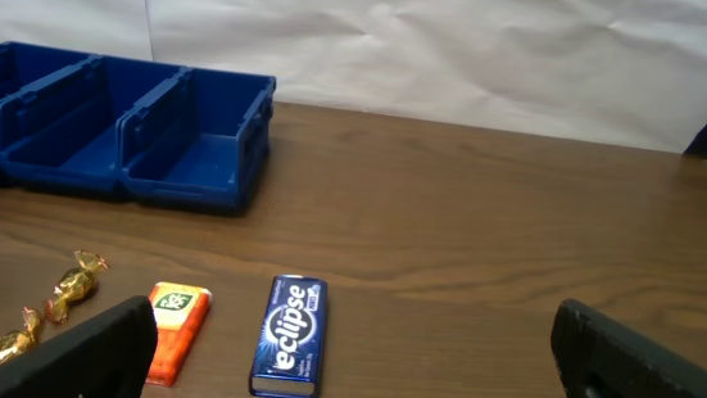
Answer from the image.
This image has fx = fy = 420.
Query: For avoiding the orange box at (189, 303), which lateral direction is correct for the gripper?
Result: right
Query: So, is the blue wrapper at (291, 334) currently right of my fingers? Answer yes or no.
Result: no
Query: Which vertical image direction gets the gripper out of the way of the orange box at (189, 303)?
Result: up
